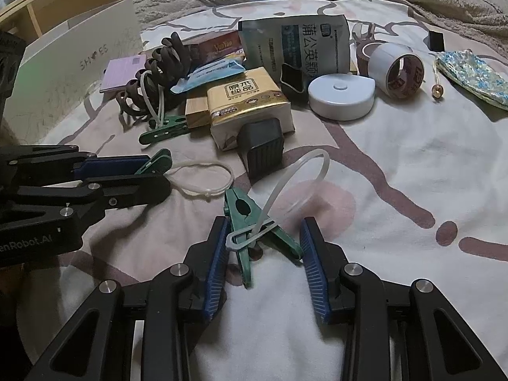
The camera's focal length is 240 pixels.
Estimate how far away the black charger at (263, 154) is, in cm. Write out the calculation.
Physical size ≈ 3.3 cm
Edge pixels: (254, 122), (269, 174)
Size in the image = √((269 − 254)² + (174 − 122)²) = 54 px
Distance = focal length × physical size ÷ size in the image = 240 × 3.3 ÷ 54 = 14.7 cm
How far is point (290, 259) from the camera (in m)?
0.102
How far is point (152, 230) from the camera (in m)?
0.121
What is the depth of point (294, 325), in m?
0.080
